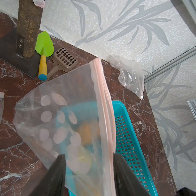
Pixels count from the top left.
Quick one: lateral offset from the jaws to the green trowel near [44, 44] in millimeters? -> 173mm to the left
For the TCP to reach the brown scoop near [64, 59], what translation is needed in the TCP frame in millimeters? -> 100mm to the left / 17mm up / 395mm forward
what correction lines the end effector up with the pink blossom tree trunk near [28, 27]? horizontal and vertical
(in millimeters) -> 156mm to the left / 111mm up
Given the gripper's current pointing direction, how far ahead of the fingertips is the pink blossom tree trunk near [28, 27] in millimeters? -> 265mm
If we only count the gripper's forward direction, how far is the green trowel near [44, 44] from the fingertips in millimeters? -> 398mm
